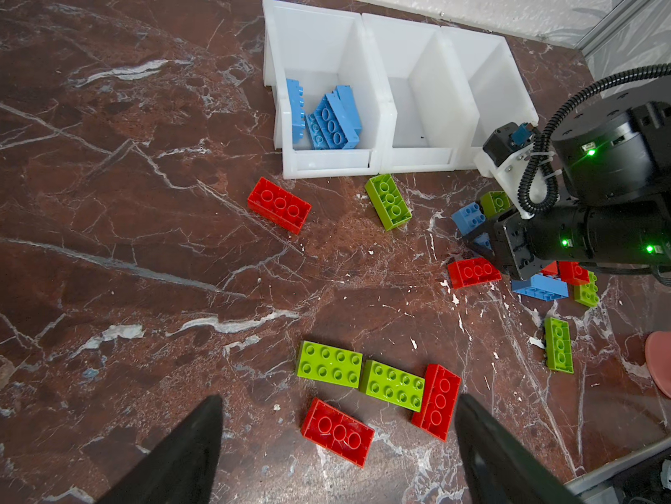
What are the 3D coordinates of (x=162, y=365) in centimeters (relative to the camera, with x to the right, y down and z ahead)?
(-16.0, 9.7, 26.2)

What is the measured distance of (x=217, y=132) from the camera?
340 millimetres

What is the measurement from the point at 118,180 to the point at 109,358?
0.165 meters

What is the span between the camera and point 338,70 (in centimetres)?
40.7

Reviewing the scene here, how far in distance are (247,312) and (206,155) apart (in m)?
0.177

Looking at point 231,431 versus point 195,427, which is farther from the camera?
point 231,431

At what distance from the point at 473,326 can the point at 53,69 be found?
0.560m

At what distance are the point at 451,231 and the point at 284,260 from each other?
237mm

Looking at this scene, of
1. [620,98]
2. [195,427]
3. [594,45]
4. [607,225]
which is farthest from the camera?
[594,45]

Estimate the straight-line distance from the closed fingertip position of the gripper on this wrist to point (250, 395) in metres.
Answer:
0.212

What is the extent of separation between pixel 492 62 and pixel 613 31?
1.520ft

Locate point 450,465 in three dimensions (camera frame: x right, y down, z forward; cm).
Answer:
(12.5, 21.8, 30.6)

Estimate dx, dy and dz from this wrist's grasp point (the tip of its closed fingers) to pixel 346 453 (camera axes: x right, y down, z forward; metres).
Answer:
(0.010, 0.126, 0.172)

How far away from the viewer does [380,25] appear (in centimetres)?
36.0

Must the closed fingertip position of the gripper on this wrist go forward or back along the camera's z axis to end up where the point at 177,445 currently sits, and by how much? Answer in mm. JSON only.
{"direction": "back", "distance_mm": 23}

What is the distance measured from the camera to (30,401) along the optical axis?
0.231 m

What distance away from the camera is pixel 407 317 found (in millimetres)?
342

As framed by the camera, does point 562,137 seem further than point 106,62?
No

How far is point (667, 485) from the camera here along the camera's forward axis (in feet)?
1.166

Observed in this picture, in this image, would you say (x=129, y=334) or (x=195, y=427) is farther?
(x=129, y=334)

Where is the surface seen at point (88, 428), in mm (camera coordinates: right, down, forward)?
(-205, 137, 236)

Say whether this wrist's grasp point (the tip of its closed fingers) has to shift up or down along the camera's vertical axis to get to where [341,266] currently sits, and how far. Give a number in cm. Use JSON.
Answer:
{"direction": "up", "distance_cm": 3.4}

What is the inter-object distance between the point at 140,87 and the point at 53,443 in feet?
1.104

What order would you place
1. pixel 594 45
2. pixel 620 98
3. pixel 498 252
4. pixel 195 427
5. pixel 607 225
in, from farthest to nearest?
pixel 594 45, pixel 498 252, pixel 607 225, pixel 620 98, pixel 195 427

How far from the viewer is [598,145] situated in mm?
195

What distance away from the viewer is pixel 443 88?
0.384 m

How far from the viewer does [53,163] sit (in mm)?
283
